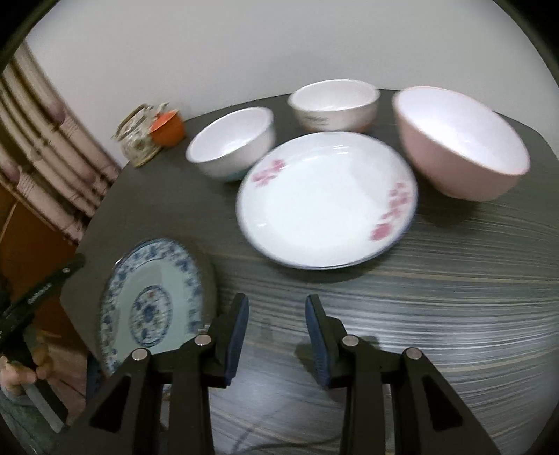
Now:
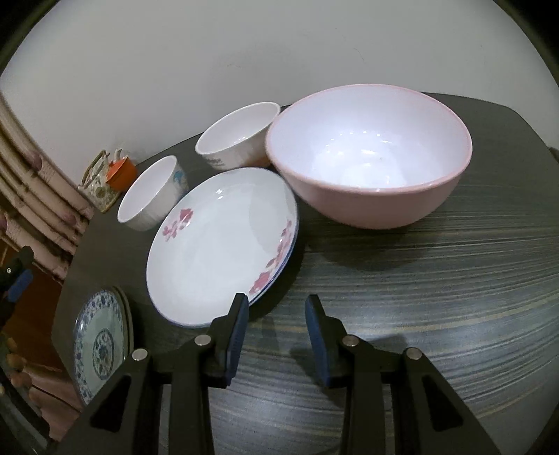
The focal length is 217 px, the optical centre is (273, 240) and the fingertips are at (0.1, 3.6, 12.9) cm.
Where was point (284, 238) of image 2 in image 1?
[396, 197]
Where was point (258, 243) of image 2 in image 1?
[367, 198]
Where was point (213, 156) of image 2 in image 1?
[319, 115]
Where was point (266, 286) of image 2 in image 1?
[395, 235]
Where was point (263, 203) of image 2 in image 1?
[367, 165]
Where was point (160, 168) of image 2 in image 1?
[249, 115]
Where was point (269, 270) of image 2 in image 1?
[387, 222]
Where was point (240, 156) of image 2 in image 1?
[345, 121]
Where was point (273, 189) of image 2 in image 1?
[377, 154]
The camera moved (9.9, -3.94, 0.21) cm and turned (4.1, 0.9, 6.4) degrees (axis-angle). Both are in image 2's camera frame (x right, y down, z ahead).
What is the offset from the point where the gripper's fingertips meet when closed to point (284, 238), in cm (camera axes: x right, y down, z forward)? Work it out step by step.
In image 1: (396, 197)
Lens distortion: too large to triangulate
Depth by eye ≈ 17.9 cm
Right of the camera = (x − centre x) × depth ÷ focal length = (284 − 273) × 17.9 ÷ 217 = 0.9 cm
Down from the camera = (y − centre y) × depth ÷ focal length = (238 − 240) × 17.9 ÷ 217 = -0.2 cm
Offset = (right, down, depth) − fingertips = (0.9, -0.2, 17.9) − (0.1, 3.6, 12.9) = (0.8, -3.8, 5.0) cm
Would closing now pinch that exact spot? no
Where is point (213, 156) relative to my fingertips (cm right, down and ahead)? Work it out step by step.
In image 1: (319, 115)
Lens distortion: too large to triangulate
Depth by eye ≈ 22.1 cm
Right of the camera ≈ -6.7 cm
Down from the camera ≈ -9.3 cm
Offset = (right, down, depth) − fingertips = (-6.7, -9.3, 22.1) − (0.1, 3.6, 12.9) = (-6.8, -12.9, 9.2) cm
Would closing now pinch that exact spot? no
